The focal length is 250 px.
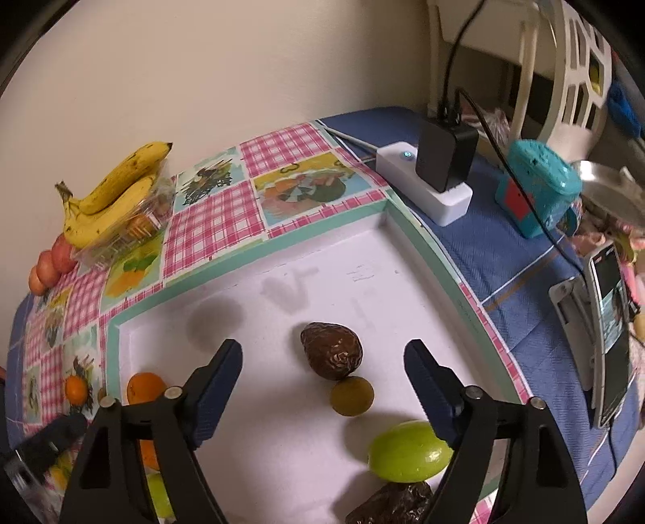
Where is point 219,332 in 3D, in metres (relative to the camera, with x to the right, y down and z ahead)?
(-0.084, 0.046, 0.188)

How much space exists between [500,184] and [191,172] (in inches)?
17.81

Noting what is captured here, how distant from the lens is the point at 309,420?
14.7 centimetres

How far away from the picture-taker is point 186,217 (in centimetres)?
28.6

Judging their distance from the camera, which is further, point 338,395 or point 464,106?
point 464,106

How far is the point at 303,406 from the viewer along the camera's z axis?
0.498 ft

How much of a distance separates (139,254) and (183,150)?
0.202 metres

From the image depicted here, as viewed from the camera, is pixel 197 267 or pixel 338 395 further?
pixel 197 267

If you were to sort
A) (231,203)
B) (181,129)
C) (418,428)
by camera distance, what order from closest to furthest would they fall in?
(418,428)
(231,203)
(181,129)

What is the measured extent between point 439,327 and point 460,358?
0.096ft

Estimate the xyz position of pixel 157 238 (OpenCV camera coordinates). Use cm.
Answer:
(-21.5, -5.0, 27.2)

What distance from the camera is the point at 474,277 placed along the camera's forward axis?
7.29 inches

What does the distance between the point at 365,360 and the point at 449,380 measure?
0.092m

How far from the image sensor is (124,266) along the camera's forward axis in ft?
0.840

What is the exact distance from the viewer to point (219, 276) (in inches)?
7.81

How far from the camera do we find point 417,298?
0.181 metres

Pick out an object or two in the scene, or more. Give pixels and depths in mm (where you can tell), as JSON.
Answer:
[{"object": "white tray", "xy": [250, 282], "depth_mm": 208}, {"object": "small round brownish fruit", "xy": [352, 396], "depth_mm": 134}, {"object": "clear box", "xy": [129, 230]}, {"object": "dark brown avocado", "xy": [333, 351], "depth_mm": 139}, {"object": "green fruit", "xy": [407, 452], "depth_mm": 100}]

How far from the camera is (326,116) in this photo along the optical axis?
38.6cm
